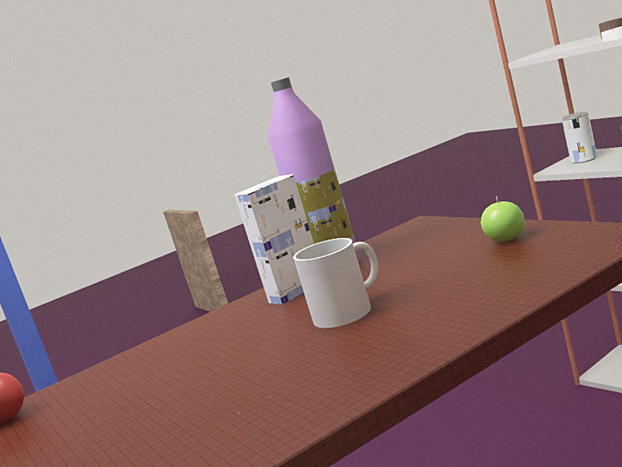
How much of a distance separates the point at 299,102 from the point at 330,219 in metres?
0.188

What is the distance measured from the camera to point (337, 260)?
91.1 cm

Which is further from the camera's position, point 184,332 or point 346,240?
point 184,332

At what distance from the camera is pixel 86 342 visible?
12.724ft

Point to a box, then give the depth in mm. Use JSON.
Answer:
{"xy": [276, 234], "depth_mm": 1075}

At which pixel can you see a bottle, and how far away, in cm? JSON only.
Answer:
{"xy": [308, 164], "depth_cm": 112.6}

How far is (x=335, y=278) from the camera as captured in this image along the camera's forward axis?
914 mm

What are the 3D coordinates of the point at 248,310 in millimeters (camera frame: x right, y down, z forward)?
(-94, 116, 1100)

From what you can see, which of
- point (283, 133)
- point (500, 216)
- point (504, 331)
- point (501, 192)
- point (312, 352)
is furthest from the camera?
point (501, 192)

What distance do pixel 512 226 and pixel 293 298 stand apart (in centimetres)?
33.4

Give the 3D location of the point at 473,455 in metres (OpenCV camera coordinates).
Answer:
(0.414, 0.564, 1.861)

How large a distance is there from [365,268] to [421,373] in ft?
1.363

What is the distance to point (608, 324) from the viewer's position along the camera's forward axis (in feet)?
7.703

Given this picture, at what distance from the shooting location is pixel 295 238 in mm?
1097

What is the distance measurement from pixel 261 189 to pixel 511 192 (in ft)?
11.573

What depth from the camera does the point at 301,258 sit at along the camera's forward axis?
38.05 inches

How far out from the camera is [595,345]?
2.234m

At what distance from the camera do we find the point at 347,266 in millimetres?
920

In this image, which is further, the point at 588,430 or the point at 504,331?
the point at 588,430
